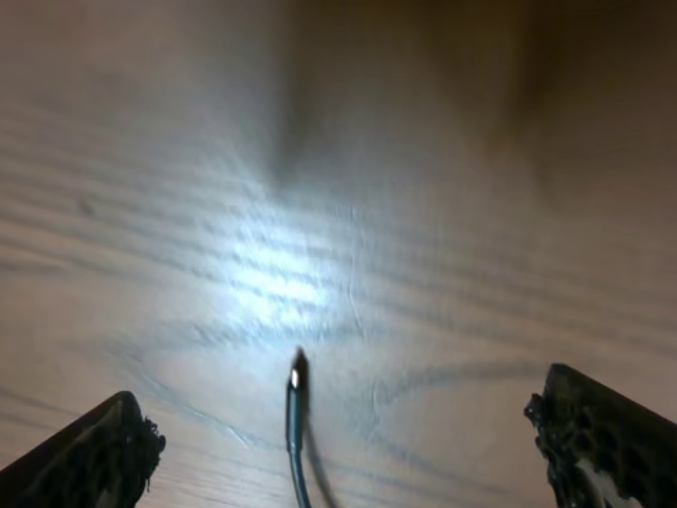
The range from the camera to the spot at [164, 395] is 19.0 cm.
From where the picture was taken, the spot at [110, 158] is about 14.7 cm away.
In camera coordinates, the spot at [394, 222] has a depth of 15.4 cm.
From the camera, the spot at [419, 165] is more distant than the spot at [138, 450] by 5.2 cm.
